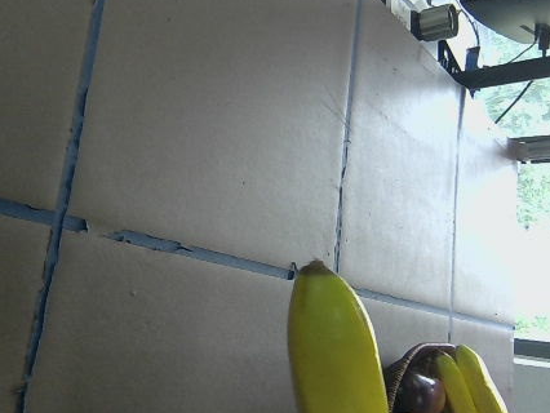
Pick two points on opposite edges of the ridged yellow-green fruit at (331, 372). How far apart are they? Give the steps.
Physical size ≈ 3.5 cm
Edges: (293, 378), (380, 365)
Size in pixels = sqrt((380 - 293)^2 + (378 - 365)^2) = 88 px
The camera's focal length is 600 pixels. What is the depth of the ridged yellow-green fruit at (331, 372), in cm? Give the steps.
Distance from the camera = focal length * physical size / size in pixels = 600 * 3.5 / 88 = 23.9 cm
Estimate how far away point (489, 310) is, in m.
1.140
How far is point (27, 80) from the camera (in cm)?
39.6
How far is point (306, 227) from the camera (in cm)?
65.2
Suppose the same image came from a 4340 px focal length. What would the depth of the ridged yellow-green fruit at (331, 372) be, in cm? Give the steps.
Distance from the camera = focal length * physical size / size in pixels = 4340 * 3.5 / 88 = 172.6 cm
